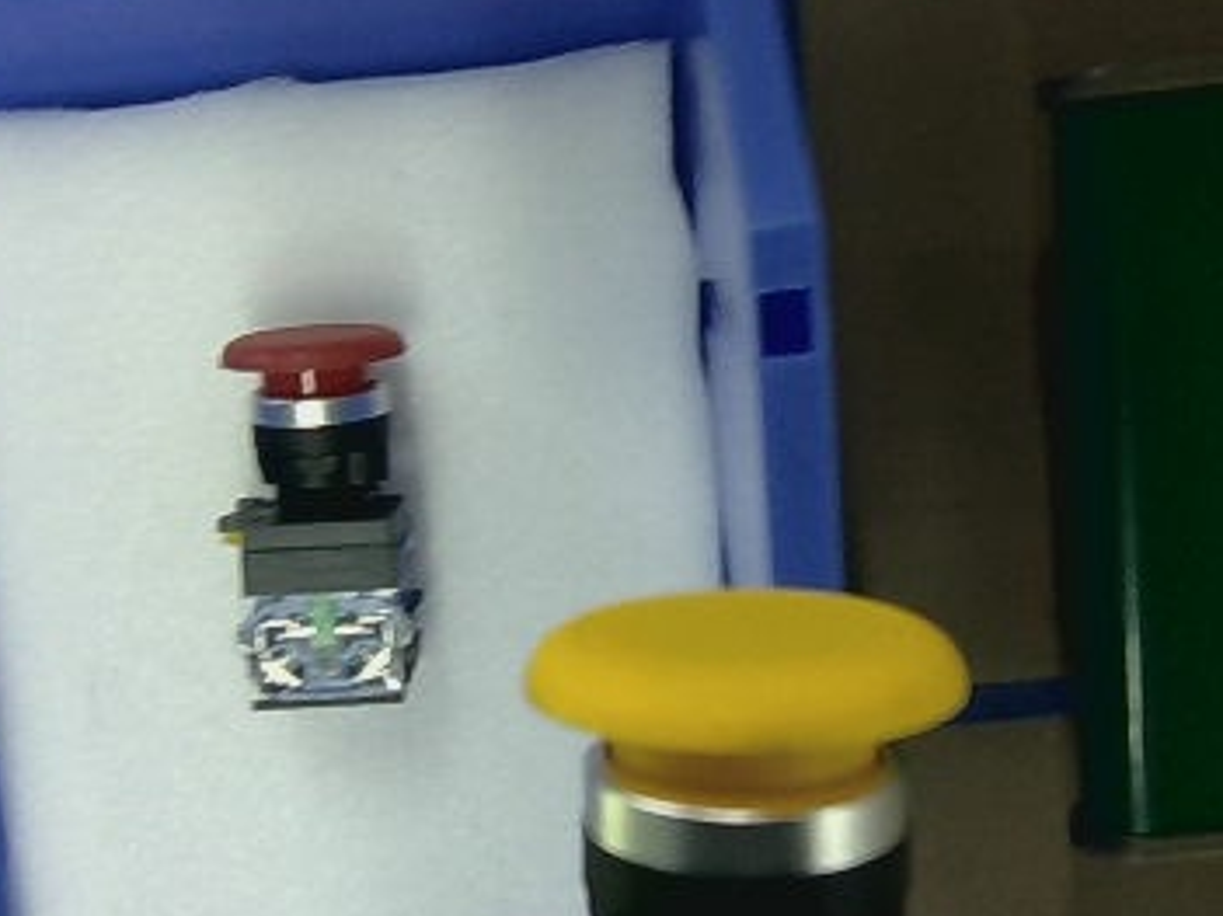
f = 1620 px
1. Length of the yellow-capped button seen at x=754, y=694?
approx. 4.1 cm
2. The yellow-capped button seen at x=754, y=694 or the red-capped button seen at x=315, y=363: which one is nearer the camera?
the yellow-capped button
